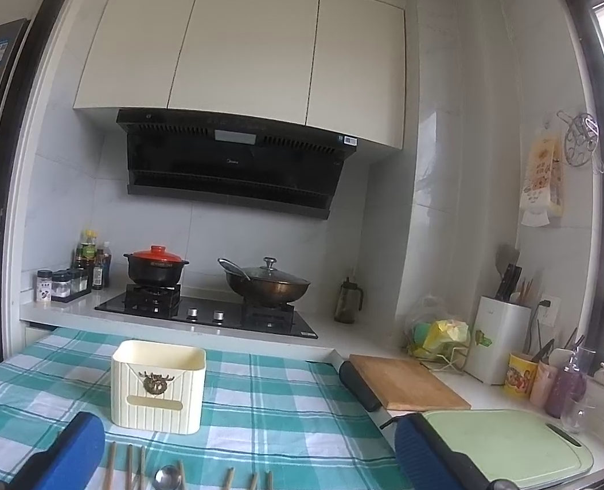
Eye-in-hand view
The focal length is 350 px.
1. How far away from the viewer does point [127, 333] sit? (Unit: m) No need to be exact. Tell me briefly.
0.93 meters, roughly.
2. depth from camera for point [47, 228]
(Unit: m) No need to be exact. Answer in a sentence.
It's roughly 1.03 meters from the lens.
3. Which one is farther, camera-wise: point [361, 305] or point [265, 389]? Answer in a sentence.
Point [361, 305], it's more distant.
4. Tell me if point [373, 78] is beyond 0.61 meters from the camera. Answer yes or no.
yes
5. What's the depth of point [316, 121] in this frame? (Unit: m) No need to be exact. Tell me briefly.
1.25 meters from the camera.
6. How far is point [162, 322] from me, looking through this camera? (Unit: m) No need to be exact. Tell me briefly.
1.01 meters or so.
